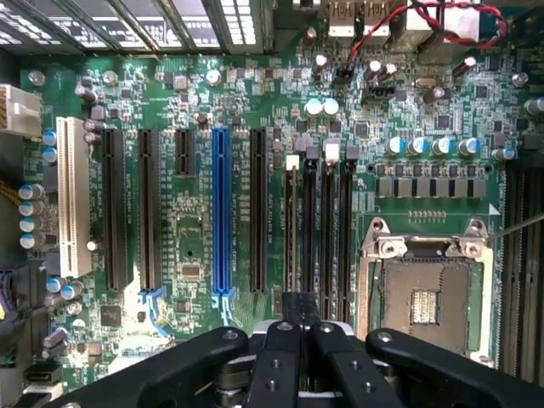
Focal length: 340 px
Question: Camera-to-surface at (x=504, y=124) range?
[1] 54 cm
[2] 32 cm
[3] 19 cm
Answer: 3

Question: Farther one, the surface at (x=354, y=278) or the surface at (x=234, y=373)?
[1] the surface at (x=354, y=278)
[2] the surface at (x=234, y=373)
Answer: 1

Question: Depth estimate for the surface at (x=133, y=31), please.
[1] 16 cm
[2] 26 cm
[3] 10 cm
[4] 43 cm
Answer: 1

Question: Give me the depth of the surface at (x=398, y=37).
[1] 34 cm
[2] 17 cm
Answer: 2

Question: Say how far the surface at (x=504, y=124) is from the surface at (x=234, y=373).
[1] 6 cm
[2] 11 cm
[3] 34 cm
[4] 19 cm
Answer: 4

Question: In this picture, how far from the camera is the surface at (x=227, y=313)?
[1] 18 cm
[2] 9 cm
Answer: 1

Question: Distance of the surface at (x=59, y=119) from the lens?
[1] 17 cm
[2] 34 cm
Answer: 1

